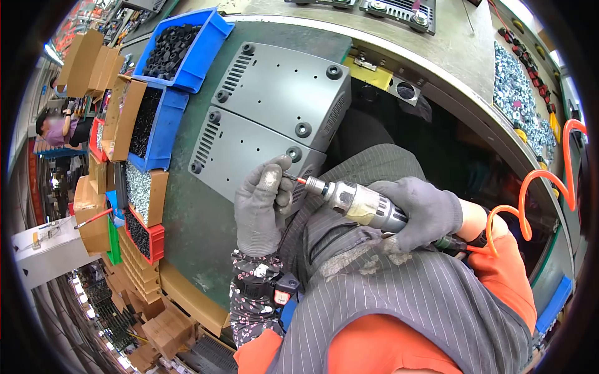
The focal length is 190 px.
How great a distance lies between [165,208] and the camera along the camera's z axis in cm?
43.8

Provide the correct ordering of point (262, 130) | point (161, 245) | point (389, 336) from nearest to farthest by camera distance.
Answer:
point (389, 336), point (262, 130), point (161, 245)

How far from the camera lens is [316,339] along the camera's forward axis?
7.28 inches

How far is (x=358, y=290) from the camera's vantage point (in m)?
0.193

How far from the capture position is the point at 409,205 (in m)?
0.191

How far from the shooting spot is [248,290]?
25.8 centimetres

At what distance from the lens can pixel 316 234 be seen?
397 millimetres

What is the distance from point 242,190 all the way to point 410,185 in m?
0.205

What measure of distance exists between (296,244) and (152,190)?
1.296 feet

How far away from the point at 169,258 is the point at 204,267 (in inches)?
6.80

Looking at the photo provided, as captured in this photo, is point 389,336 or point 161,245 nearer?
point 389,336

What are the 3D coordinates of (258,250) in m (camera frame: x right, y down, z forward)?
(-0.054, 0.072, 0.230)

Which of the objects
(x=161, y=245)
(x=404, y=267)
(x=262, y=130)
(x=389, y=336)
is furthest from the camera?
(x=161, y=245)

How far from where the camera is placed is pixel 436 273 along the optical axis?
17.6 centimetres

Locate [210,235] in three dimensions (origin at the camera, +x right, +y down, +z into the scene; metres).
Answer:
(-0.202, 0.096, 0.389)

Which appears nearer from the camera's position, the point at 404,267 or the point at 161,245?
the point at 404,267

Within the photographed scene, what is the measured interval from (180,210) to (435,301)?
534 mm

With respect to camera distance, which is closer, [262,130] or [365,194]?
[365,194]

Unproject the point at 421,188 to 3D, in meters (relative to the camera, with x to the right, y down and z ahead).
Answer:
(0.140, -0.005, 0.193)

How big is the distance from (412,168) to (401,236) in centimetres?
31.0

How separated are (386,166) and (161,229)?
2.045 ft

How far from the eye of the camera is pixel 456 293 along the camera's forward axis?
0.460 feet

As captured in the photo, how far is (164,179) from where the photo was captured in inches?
15.84
